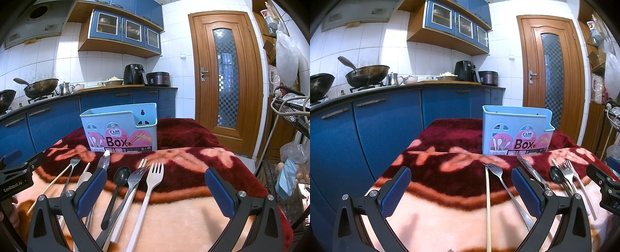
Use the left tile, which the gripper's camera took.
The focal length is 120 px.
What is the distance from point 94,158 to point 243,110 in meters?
1.467

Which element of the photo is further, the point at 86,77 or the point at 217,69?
the point at 217,69

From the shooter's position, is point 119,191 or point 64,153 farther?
point 64,153

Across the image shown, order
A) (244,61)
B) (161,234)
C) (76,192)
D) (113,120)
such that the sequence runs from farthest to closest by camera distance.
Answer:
(244,61)
(113,120)
(161,234)
(76,192)

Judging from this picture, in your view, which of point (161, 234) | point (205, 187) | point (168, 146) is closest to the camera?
point (161, 234)

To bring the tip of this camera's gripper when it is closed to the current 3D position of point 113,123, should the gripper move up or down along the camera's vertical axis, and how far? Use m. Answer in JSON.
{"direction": "up", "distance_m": 0.061}

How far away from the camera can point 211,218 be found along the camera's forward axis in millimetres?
104

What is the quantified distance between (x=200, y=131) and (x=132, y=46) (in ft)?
4.264

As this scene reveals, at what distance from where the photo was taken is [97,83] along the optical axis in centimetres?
114.5

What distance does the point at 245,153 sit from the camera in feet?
3.854

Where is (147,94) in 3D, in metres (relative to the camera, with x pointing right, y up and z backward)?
(-0.077, 0.392, -1.131)

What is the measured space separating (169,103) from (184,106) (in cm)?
23.8

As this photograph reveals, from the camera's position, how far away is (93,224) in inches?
3.87

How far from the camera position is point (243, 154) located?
1.191 meters

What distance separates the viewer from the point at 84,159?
0.797 feet

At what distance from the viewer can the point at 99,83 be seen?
44.46 inches

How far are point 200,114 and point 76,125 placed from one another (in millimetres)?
1362

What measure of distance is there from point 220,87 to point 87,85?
4.979 ft

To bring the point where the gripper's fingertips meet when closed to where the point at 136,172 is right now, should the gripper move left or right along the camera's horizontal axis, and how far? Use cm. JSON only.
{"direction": "left", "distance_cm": 3.2}

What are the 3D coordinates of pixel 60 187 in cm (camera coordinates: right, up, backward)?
(-17.4, -9.6, -15.0)

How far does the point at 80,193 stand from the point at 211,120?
1.525 meters

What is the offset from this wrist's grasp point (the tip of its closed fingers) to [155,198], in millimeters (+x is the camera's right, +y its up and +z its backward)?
(0, -51, -16)

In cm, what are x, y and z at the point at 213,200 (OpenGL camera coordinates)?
(7.9, -9.0, -13.0)

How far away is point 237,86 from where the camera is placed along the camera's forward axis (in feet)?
3.425

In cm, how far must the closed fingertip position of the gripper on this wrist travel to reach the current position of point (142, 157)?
12.7

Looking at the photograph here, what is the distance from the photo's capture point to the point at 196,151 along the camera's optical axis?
25.1 cm

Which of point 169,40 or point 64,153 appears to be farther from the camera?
point 169,40
